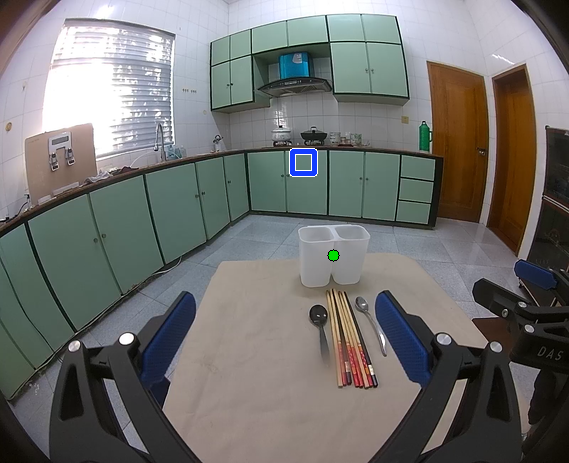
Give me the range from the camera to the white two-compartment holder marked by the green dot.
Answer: approx. 0.46m
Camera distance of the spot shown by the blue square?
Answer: approx. 2.20m
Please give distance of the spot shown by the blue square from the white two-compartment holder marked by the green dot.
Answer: approx. 1.92m
